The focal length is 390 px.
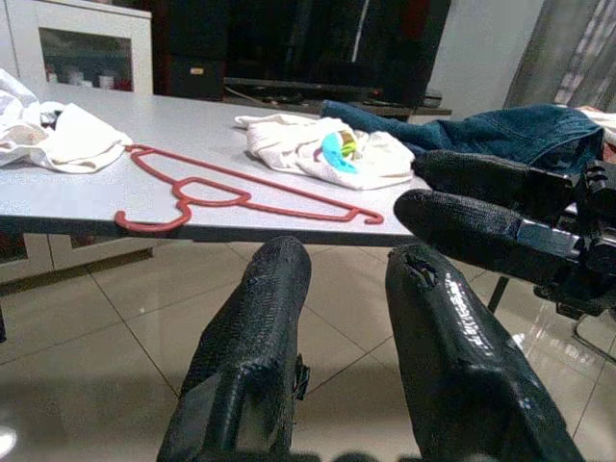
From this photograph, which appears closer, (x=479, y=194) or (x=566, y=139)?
(x=479, y=194)

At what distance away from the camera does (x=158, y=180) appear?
1.507 feet

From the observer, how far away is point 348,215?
44.0 centimetres

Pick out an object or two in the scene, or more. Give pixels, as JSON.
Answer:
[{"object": "hanger", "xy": [222, 187]}]

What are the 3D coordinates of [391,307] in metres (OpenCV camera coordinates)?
(0.019, 0.018, 0.094)

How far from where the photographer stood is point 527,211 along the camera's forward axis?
20.0 centimetres

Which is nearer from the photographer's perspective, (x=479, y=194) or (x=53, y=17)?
(x=479, y=194)

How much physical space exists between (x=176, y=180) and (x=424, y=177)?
325 mm

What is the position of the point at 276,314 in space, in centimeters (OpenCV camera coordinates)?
(-0.6, 1.4, 6.7)

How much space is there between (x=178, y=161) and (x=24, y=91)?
0.194 metres

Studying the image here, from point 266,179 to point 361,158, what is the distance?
15.4 cm

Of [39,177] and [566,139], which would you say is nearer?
[39,177]

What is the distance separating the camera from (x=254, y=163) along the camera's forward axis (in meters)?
0.578

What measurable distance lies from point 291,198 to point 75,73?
1.154 meters

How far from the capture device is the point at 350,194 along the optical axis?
512 mm

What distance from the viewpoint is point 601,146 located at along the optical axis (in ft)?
2.190

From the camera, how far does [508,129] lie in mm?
697

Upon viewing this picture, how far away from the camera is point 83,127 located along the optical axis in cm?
51.9
